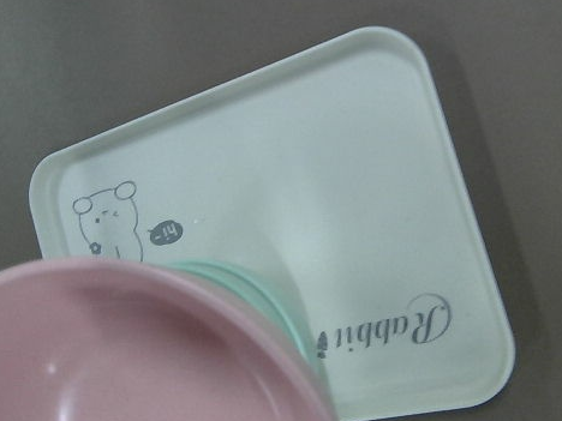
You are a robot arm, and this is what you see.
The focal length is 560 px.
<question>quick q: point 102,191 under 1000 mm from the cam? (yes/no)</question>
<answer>yes</answer>
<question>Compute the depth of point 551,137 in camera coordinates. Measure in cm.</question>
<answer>28.6</answer>
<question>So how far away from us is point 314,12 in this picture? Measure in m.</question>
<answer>0.333</answer>
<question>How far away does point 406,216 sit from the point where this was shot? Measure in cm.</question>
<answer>31.9</answer>
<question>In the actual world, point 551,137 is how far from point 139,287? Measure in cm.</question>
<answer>21.9</answer>
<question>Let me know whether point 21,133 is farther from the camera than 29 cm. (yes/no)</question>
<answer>yes</answer>
